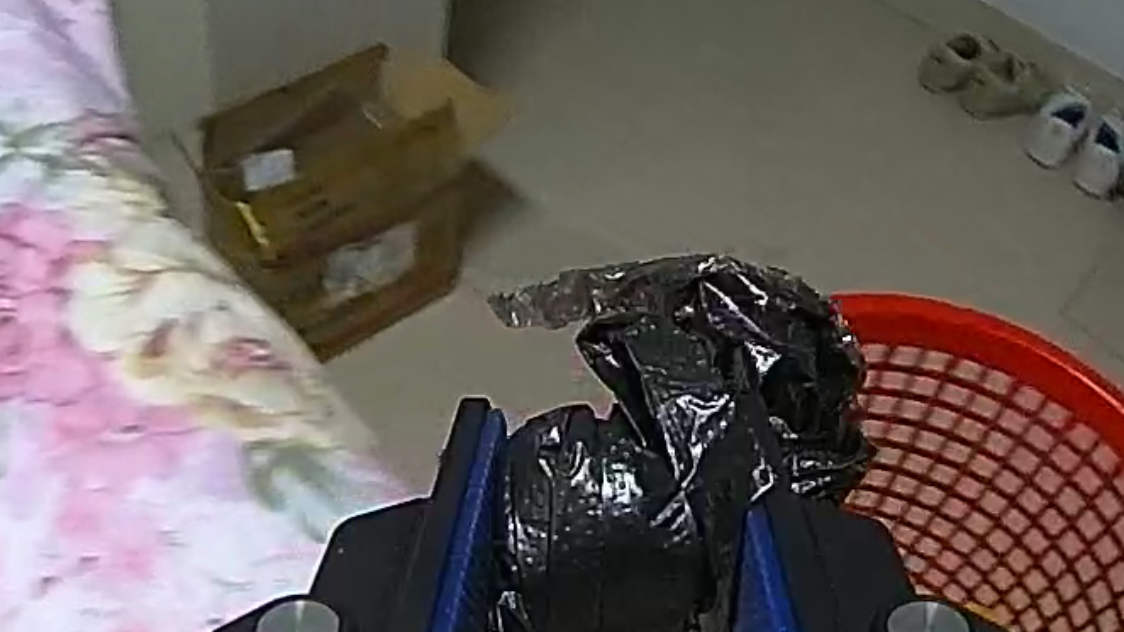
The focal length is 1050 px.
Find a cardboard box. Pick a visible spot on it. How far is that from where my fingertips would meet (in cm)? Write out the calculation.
Where the fingertips would meet: pixel (595, 452), depth ~ 13.1 cm
Cardboard box: pixel (339, 173), depth ~ 104.0 cm
Forward = object depth - fingertip depth = 104.0 - 13.1 = 90.9 cm
Right of the fingertips ~ -26.0 cm
Down from the fingertips ~ -4.1 cm
Total distance = sqrt(forward**2 + right**2 + down**2) = sqrt(90.9**2 + (-26.0)**2 + (-4.1)**2) = 94.6 cm
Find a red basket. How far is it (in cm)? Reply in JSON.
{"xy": [1026, 493], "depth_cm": 36.6}
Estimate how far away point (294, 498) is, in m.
0.244
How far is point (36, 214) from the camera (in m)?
0.307
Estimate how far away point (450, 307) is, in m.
1.239
